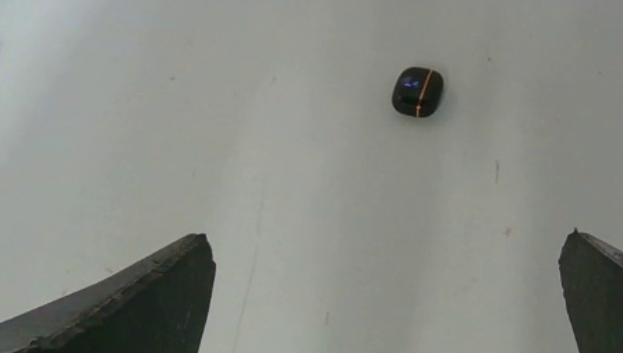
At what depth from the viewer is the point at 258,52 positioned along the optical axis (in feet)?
2.085

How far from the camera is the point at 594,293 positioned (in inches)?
4.69

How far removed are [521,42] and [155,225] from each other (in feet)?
1.294

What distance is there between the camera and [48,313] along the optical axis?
100mm

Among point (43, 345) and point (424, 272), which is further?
point (424, 272)

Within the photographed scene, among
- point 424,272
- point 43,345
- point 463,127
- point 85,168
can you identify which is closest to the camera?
point 43,345

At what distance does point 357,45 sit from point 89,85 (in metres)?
0.276

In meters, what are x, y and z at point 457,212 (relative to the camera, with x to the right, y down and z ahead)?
(0.124, 0.030, 0.494)

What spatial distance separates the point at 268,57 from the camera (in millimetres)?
628

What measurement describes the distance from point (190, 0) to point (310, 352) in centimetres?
43.3

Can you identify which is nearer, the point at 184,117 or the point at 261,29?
the point at 184,117

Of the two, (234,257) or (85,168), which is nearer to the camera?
(234,257)

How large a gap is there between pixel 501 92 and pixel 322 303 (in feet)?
0.866

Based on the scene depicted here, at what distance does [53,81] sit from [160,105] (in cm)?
12.8

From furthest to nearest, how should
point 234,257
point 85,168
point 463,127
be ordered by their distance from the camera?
point 85,168, point 463,127, point 234,257

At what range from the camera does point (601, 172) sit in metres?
0.493

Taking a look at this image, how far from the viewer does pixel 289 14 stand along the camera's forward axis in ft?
2.175

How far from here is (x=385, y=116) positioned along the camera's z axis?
1.847 feet

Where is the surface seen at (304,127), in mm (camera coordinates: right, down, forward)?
(-5, -46, 570)

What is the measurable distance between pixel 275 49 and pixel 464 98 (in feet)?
0.672

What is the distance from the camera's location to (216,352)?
46.2 centimetres

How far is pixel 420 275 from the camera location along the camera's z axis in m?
0.469

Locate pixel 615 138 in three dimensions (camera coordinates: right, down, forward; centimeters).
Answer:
(27.4, -3.4, 51.0)
